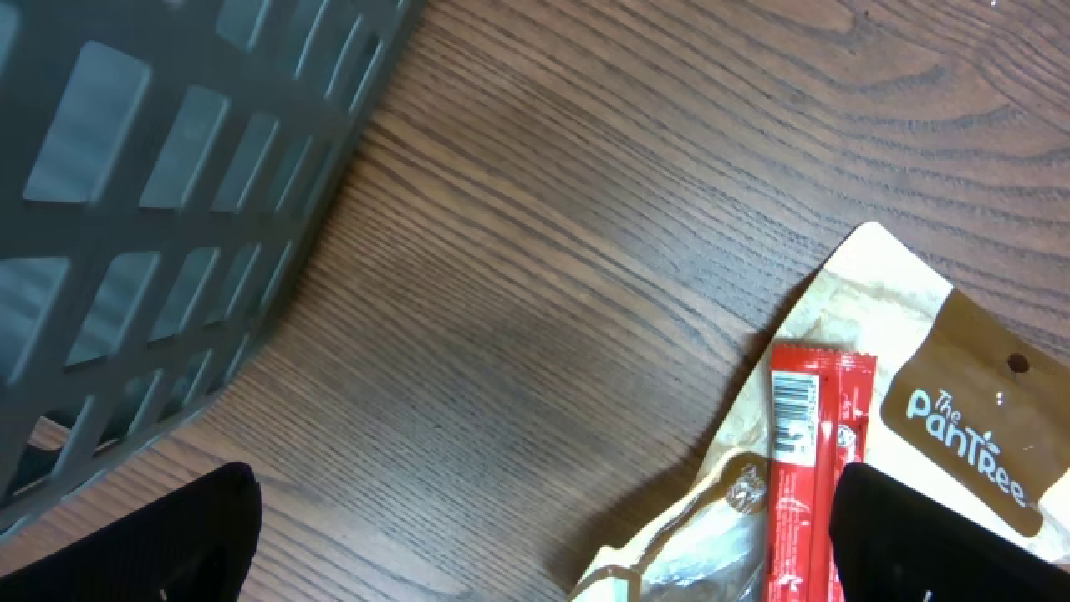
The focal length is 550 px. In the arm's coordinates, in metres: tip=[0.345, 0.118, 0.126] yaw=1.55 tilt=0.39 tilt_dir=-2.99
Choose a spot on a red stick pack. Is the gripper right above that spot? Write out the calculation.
Red stick pack: pixel (823, 378)
Where the gripper would land: (557, 362)
Offset right in the picture ~ 0.097 m
Offset up in the picture ~ 0.001 m
Picture right, in the arm's axes = (cos(yaw), sin(yaw)) = (cos(1.55), sin(1.55)) = (0.021, 1.000)
Picture up, in the arm's axes = (-sin(yaw), cos(yaw)) = (-1.000, 0.021)
Move = offset right * picture right + offset up * picture up = 0.097 * (0.021, 1.000) + 0.001 * (-1.000, 0.021) = (0.001, 0.097) m
Goal = tip + move = (0.345, 0.118) + (0.001, 0.097) = (0.346, 0.215) m
Length of the move = sqrt(0.001**2 + 0.097**2) = 0.097 m
Lined up (within 0.02 m)? 0.097 >= 0.02, so no
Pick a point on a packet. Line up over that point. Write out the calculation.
Packet: pixel (967, 432)
Where the gripper would land: (557, 362)
Offset right in the picture ~ 0.151 m
Offset up in the picture ~ -0.019 m
Picture right, in the arm's axes = (cos(yaw), sin(yaw)) = (cos(1.55), sin(1.55)) = (0.021, 1.000)
Picture up, in the arm's axes = (-sin(yaw), cos(yaw)) = (-1.000, 0.021)
Move = offset right * picture right + offset up * picture up = 0.151 * (0.021, 1.000) + (-0.019) * (-1.000, 0.021) = (0.022, 0.151) m
Goal = tip + move = (0.345, 0.118) + (0.022, 0.151) = (0.367, 0.269) m
Length of the move = sqrt(0.022**2 + 0.151**2) = 0.153 m
Already lined up (within 0.02 m)? 0.153 >= 0.02, so no
